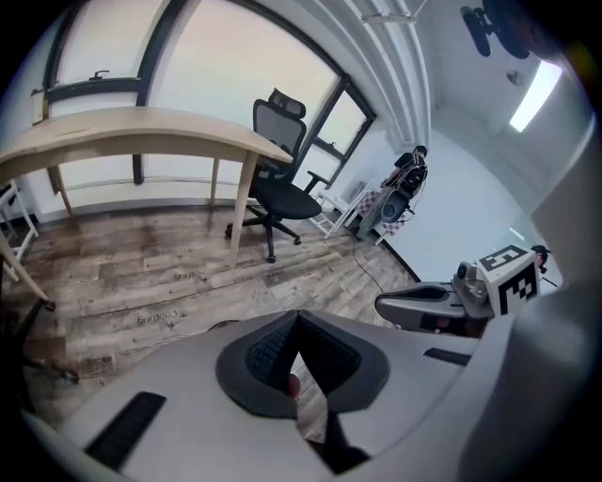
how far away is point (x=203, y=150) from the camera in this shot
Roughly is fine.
0.3 m
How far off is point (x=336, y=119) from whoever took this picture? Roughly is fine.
1.4 m
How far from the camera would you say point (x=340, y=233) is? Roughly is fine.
2.0 m
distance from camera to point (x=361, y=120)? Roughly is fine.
1.6 m
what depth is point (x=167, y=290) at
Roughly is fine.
0.6 m
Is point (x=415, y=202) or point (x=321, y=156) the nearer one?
point (x=321, y=156)
